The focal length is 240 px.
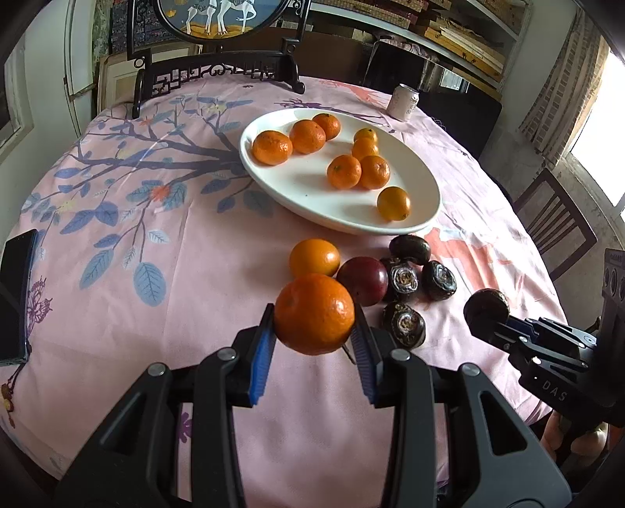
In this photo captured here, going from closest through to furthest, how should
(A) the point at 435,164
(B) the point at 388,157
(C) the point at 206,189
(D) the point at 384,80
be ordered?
1. (C) the point at 206,189
2. (B) the point at 388,157
3. (A) the point at 435,164
4. (D) the point at 384,80

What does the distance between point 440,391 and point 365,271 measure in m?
0.114

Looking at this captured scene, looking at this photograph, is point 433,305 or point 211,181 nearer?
point 433,305

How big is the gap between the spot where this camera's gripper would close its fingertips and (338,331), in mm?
32

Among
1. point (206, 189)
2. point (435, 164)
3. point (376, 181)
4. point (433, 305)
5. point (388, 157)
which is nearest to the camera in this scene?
point (433, 305)

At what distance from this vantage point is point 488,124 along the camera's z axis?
1112mm

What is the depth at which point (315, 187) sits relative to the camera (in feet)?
0.850

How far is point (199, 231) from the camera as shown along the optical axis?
0.653 feet

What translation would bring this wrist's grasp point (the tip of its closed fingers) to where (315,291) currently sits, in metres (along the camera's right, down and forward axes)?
(0.001, -0.016, -0.028)

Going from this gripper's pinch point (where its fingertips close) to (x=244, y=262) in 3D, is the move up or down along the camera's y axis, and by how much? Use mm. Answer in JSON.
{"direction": "up", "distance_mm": 23}

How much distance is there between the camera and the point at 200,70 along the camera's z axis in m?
0.377

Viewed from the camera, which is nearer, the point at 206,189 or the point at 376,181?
the point at 206,189

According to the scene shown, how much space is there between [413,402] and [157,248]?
211mm

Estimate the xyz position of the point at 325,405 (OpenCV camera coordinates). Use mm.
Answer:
(8, 106, 136)

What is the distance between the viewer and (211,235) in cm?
19.9

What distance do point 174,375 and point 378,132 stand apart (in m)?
0.396

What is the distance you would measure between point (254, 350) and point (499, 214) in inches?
18.29

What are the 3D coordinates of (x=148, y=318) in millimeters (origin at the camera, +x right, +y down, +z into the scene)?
(-122, 52, 143)

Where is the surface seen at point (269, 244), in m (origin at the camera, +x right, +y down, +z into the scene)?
(-0.038, -0.003, 0.208)

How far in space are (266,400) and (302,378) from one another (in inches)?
1.16

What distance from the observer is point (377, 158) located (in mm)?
257

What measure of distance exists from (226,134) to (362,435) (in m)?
0.380

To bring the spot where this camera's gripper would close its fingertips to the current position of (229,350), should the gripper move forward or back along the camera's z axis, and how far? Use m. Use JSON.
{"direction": "back", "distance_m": 0.051}

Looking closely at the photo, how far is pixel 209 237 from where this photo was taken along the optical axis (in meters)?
0.198

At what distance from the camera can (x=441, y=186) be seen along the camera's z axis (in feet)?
1.126

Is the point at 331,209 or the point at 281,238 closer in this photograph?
the point at 281,238

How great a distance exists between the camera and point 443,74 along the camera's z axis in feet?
3.015
